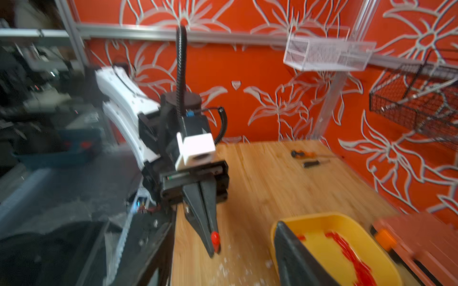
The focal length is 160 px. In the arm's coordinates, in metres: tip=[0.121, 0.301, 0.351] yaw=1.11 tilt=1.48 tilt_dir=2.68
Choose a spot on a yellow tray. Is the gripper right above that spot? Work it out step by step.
Yellow tray: at (310, 225)
Spot straight below the gripper: below the picture
Offset right in the picture ≈ 0.252 m
Offset up in the picture ≈ 0.200 m
Picture right, in the arm's axes = (cos(yaw), sin(yaw)) = (cos(1.11), sin(1.11)) = (0.445, 0.896)
Picture up, in the arm's axes = (-sin(yaw), cos(yaw)) = (-0.896, 0.445)
Move = offset right · picture right + offset up · picture up = 0.252 · (0.445, 0.896) + 0.200 · (-0.896, 0.445) = (-0.067, 0.315) m
New position = tip + move = (0.121, 0.301) + (-0.067, 0.315) = (0.054, 0.616) m
Distance to move = √((-0.067)² + 0.315²) = 0.322 m
Lined up (within 0.02 m)? 0.322 ≥ 0.02, so no
